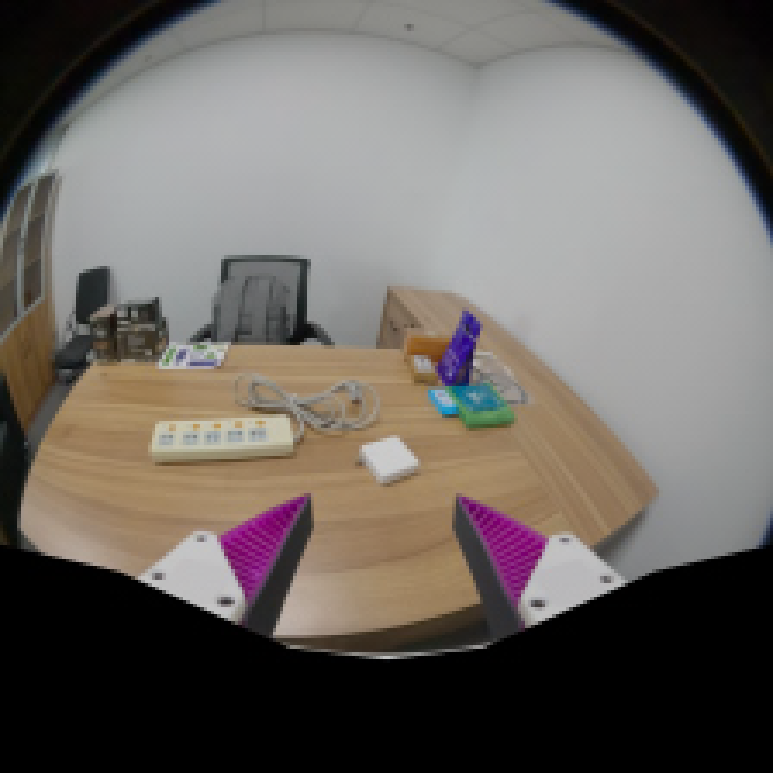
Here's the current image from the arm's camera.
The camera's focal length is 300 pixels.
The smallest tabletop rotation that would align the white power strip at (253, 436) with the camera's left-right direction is 22 degrees.
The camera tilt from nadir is 58 degrees.
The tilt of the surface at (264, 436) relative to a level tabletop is 3 degrees.
